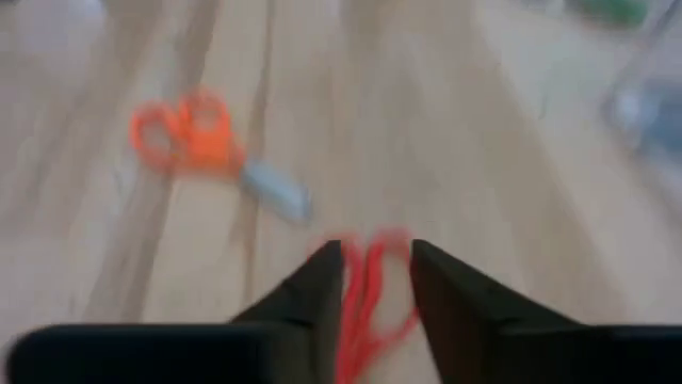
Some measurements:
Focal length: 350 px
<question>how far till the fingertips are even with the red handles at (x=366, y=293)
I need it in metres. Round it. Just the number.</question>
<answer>0.05</answer>
